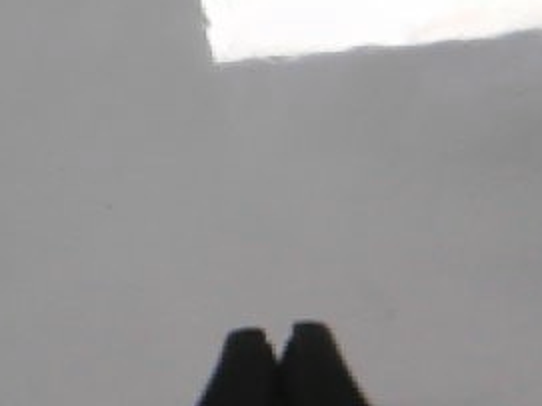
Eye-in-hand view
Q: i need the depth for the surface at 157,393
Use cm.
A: 28 cm
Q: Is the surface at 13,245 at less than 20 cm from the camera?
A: no
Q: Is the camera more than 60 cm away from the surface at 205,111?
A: no
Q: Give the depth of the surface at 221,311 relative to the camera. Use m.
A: 0.29 m
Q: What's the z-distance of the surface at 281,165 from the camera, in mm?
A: 299 mm
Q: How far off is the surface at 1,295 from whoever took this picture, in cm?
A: 30 cm
